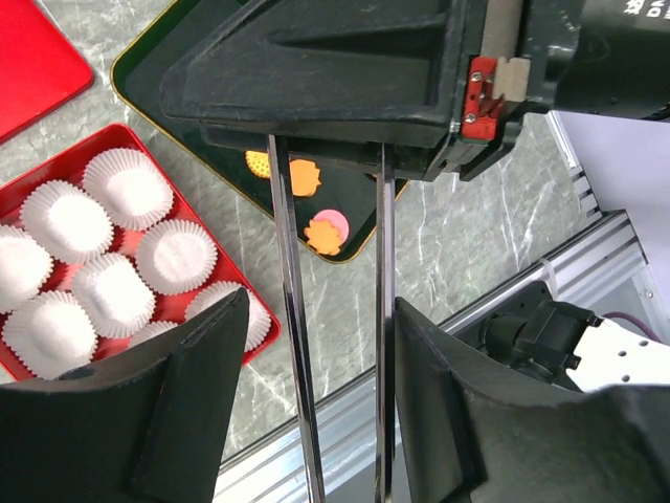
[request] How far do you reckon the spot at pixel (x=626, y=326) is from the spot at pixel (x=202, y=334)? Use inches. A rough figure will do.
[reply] 27 in
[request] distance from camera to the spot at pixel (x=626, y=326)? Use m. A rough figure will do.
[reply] 0.61 m
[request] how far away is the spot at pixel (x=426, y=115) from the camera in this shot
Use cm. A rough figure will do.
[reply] 9 cm
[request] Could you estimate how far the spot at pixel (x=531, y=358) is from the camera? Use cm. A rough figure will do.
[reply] 41 cm
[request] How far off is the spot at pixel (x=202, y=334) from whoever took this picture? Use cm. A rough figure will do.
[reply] 10 cm
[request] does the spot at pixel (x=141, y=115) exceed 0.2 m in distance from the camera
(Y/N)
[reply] Y
